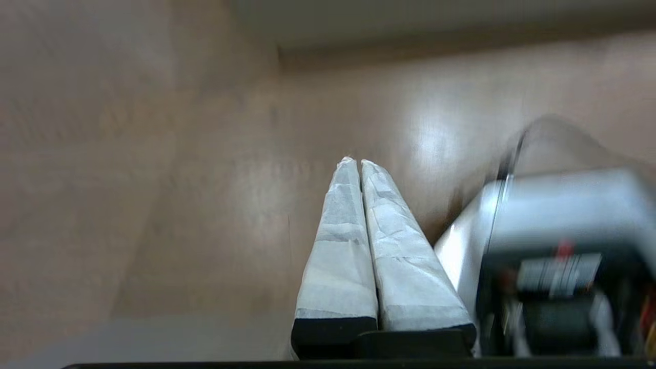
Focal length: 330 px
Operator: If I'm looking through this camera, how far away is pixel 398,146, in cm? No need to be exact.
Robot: 87 cm
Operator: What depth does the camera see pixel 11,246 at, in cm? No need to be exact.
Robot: 99 cm
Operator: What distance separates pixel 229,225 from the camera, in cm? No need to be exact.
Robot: 91 cm
